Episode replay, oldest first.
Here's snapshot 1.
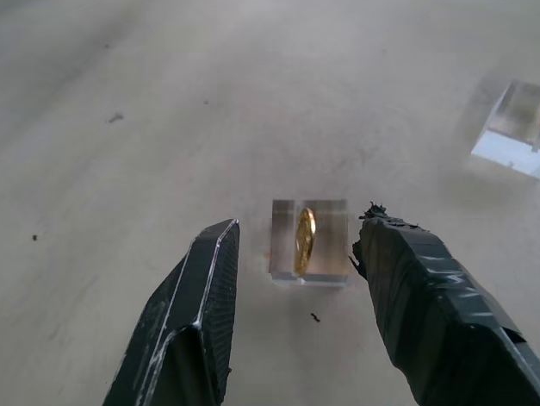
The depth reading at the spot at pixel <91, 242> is 5.6 in.
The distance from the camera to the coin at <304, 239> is 4.7 in.
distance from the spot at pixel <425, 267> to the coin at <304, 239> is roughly 2.2 in
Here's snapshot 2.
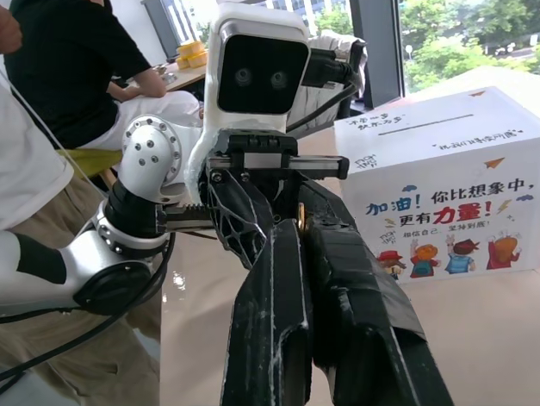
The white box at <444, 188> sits 11.7 in from the camera.
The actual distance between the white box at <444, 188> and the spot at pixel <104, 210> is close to 11.9 in.
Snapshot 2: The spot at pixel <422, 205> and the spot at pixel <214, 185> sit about 8.8 in from each other.
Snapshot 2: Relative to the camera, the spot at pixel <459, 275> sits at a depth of 13.4 in.
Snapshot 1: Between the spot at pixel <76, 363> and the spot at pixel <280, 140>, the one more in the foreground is the spot at pixel <76, 363>.
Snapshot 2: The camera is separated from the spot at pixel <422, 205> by 12.1 in.
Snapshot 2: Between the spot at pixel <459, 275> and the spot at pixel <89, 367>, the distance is 31.0 in.
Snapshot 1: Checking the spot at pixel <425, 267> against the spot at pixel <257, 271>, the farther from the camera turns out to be the spot at pixel <257, 271>.
